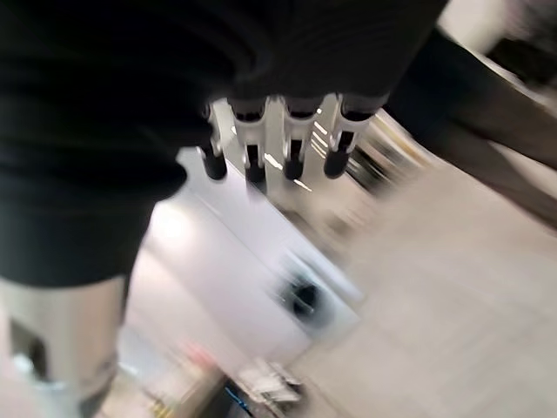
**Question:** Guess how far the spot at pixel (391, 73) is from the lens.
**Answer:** About 0.068 metres.

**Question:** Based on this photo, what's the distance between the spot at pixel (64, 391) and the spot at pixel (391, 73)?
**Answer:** About 0.139 metres.

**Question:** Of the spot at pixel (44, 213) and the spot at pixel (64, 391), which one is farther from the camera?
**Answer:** The spot at pixel (64, 391).

